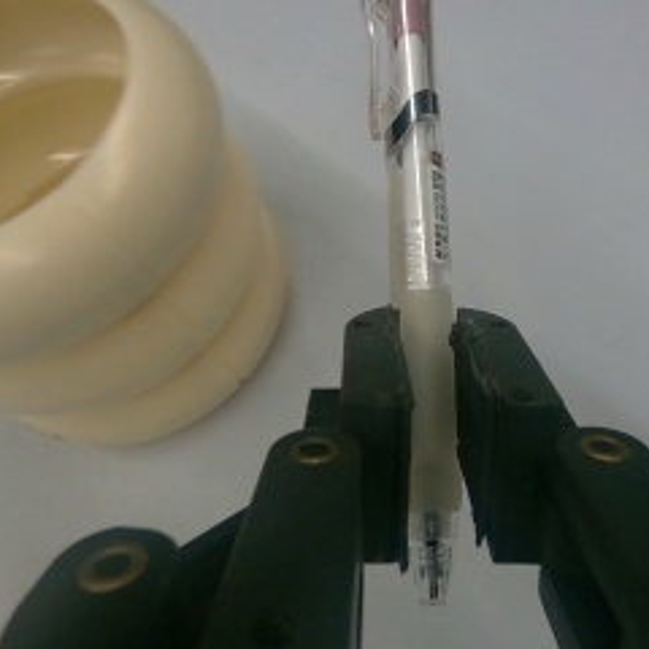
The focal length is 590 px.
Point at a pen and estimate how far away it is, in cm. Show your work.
Position in the image: (406, 101)
Opposite edges: (392, 303), (451, 298)
Apparent size = sqrt((451 - 392)**2 + (303 - 298)**2) = 59 px
Actual size ~ 1.0 cm
Depth = focal length * actual size / apparent size = 590 * 1.0 / 59 = 10.0 cm
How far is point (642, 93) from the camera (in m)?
0.23
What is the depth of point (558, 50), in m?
0.24
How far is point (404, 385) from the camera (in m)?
0.08
